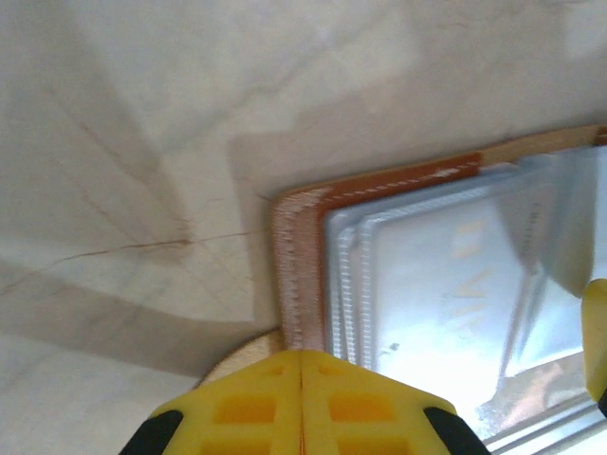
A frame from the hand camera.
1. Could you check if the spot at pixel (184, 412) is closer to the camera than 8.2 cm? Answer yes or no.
Yes.
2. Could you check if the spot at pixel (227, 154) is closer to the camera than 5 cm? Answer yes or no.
No.
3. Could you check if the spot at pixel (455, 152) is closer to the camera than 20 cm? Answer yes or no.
Yes.
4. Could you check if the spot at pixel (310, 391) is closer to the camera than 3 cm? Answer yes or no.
No.
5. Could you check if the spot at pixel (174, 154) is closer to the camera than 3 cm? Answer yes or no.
No.
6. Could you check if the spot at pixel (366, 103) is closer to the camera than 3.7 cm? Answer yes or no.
No.
